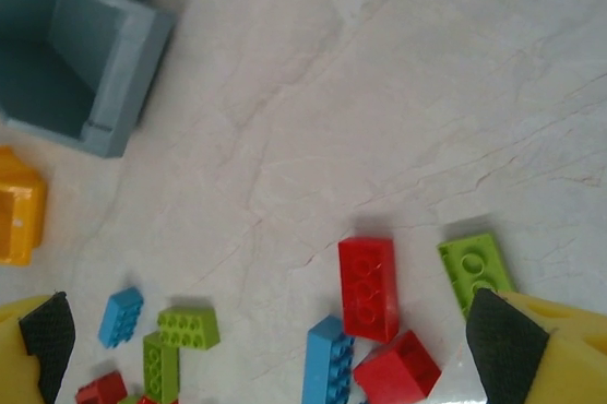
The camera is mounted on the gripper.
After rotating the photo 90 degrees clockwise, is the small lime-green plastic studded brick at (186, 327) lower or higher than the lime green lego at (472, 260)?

higher

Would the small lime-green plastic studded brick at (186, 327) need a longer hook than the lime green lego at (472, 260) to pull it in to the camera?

yes

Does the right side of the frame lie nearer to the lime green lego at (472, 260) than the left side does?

yes

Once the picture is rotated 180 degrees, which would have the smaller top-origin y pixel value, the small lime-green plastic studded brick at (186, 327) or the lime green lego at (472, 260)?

the small lime-green plastic studded brick

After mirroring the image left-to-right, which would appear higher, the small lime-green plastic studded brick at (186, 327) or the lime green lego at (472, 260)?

the lime green lego

